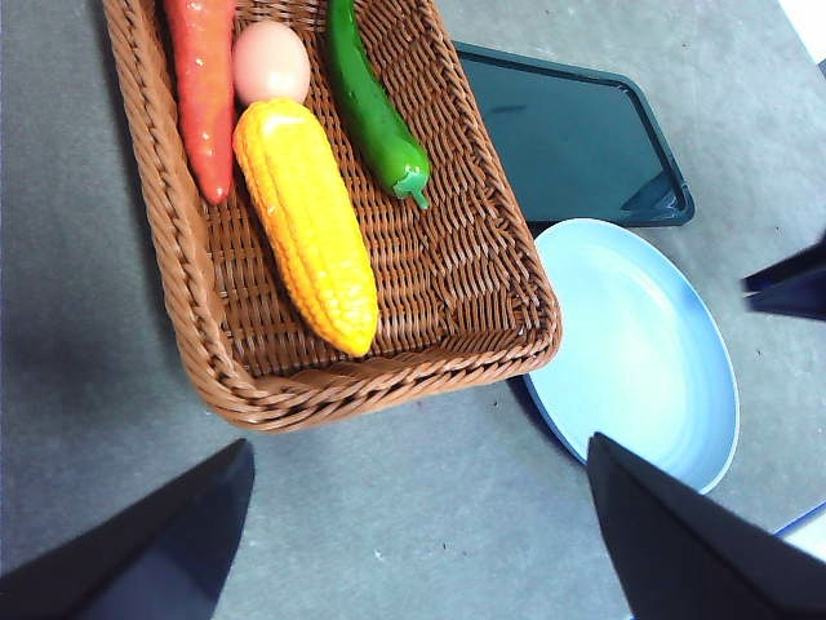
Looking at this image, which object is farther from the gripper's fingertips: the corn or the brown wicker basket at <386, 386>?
the corn
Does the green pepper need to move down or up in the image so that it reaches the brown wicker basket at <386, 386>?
down
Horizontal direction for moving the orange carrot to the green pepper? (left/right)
right
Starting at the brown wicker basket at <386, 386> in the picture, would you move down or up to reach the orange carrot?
up
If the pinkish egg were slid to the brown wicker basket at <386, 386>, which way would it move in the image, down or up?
down
